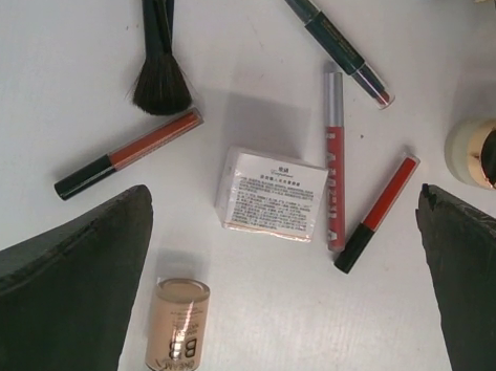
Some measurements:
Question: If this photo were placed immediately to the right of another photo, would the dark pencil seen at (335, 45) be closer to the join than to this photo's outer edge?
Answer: no

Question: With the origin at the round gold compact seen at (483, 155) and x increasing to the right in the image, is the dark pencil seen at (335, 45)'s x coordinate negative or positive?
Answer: negative

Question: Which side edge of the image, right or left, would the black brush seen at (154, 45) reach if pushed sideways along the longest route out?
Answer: right

